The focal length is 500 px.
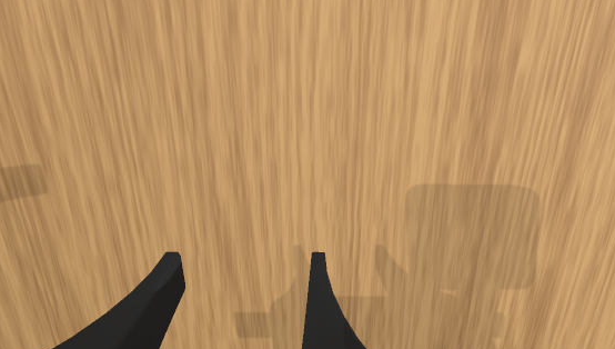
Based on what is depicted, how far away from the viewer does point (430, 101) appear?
0.177 meters

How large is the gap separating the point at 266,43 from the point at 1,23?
8.7cm

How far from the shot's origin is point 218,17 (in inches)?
6.71

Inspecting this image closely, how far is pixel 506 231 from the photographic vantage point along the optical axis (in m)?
0.196

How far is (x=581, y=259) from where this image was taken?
0.653ft

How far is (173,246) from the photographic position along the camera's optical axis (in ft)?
0.680

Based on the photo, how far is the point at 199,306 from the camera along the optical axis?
219 mm

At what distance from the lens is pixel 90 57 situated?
17.8 cm

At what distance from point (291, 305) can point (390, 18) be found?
0.407ft

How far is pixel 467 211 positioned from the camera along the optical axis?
0.193 m

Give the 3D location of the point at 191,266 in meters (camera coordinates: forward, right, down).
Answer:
(0.211, -0.048, 0.038)

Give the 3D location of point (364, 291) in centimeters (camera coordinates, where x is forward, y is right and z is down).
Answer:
(21.1, 2.5, 5.1)

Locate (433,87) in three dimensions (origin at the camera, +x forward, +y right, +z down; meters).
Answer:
(0.175, 0.044, -0.031)

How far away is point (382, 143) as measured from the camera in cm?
18.4
